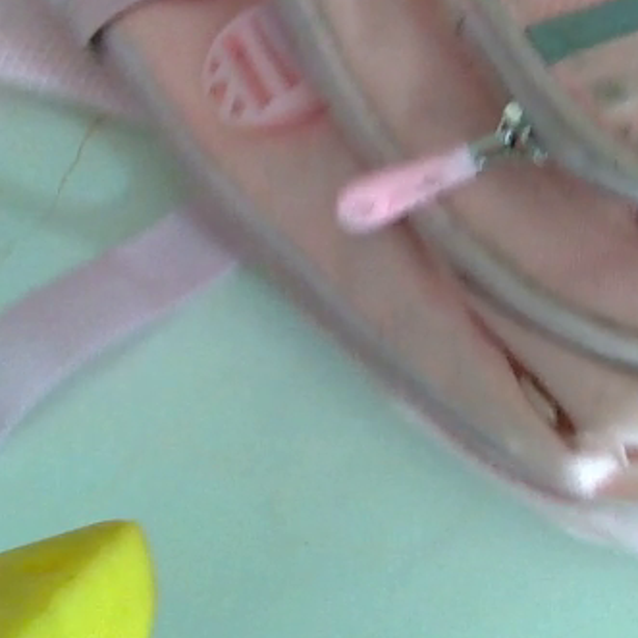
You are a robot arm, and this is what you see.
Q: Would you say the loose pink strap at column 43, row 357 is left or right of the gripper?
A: Left.
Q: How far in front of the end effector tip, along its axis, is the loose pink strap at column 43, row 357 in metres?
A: About 0.116 meters.
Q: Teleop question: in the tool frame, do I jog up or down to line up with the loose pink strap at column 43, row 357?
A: Down.
